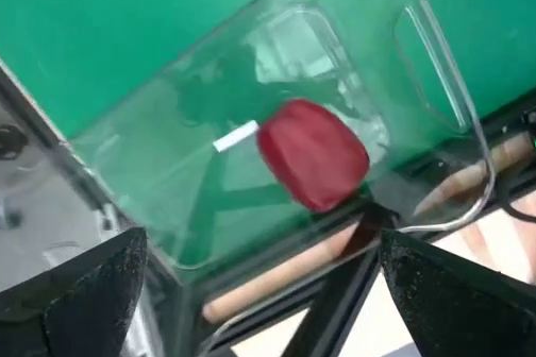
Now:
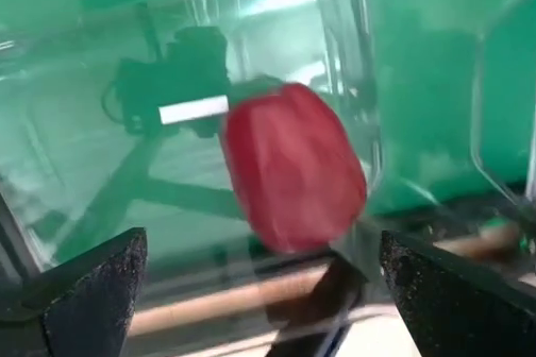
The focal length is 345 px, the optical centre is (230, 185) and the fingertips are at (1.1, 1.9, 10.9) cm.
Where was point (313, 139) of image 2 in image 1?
[315, 134]
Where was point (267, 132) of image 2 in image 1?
[283, 138]
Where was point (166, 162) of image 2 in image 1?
[230, 177]
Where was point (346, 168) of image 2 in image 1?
[346, 143]
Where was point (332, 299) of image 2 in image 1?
[366, 232]
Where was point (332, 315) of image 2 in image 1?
[367, 242]
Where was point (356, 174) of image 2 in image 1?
[356, 145]
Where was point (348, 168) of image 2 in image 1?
[347, 143]
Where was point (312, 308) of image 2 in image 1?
[357, 242]
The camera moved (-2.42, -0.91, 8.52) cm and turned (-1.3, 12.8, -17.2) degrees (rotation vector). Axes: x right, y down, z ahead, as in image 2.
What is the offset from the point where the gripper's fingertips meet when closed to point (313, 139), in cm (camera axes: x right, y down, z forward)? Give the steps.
In image 1: (315, 134)
Lens distortion: small
With the camera's turn undone = (315, 134) rotated by (1.3, -12.8, 17.2) degrees = (249, 143)
Disparity in x = 249 − 313 = -64 px
Pixels from centre = 249 − 230 = 19 px
Depth = (focal length × move right − pixels from centre × move ahead) ÷ disparity = (345 × (-2.42) − 19 × 8.52) ÷ (-64) = (-834.9 − 161.88) ÷ (-64) = -996.78 ÷ (-64) = 15.6 cm
Right of the camera = (x − centre x) × depth ÷ focal length = (313 − 230) × 15.6 ÷ 345 = 3.8 cm
Down from the camera = (y − centre y) × depth ÷ focal length = (139 − 185) × 15.6 ÷ 345 = -2.1 cm
Offset = (right, down, depth) − fingertips = (3.8, -2.1, 15.6) − (1.1, 1.9, 10.9) = (2.7, -4.0, 4.7) cm
Between the fingers? no
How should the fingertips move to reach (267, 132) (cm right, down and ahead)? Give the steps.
In image 1: (283, 138)
Lens distortion: small
With the camera's turn undone = (283, 138) rotated by (1.3, -12.8, 17.2) degrees = (219, 137)
Disparity in x = 219 − 267 = -48 px
Pixels from centre = 219 − 230 = -11 px
Depth = (focal length × move right − pixels from centre × move ahead) ÷ disparity = (345 × (-2.42) − (-11) × 8.52) ÷ (-48) = (-834.9 − (-93.72)) ÷ (-48) = -741.18 ÷ (-48) = 15.4 cm
Right of the camera = (x − centre x) × depth ÷ focal length = (267 − 230) × 15.4 ÷ 345 = 1.7 cm
Down from the camera = (y − centre y) × depth ÷ focal length = (132 − 185) × 15.4 ÷ 345 = -2.4 cm
Offset = (right, down, depth) − fingertips = (1.7, -2.4, 15.4) − (1.1, 1.9, 10.9) = (0.6, -4.3, 4.5) cm
Between the fingers? no
